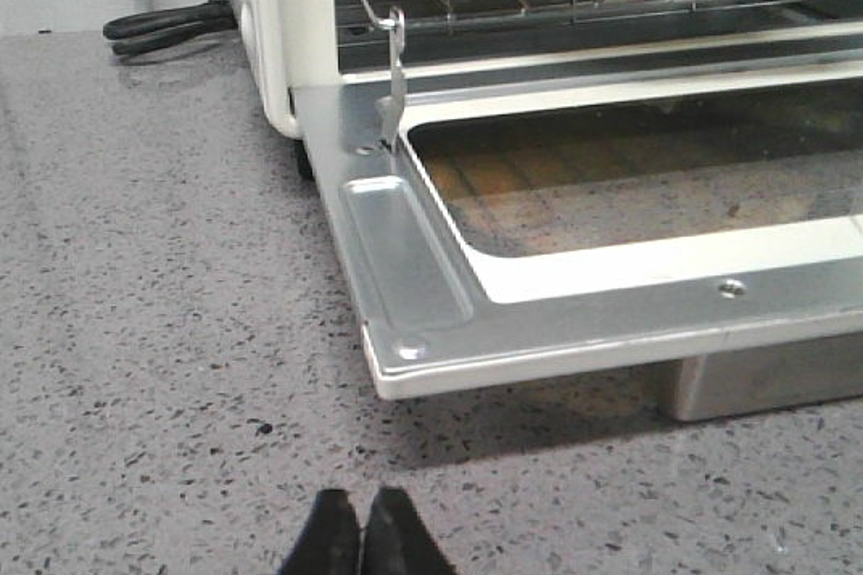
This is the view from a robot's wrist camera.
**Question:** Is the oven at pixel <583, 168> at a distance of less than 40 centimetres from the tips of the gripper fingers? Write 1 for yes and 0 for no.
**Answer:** 1

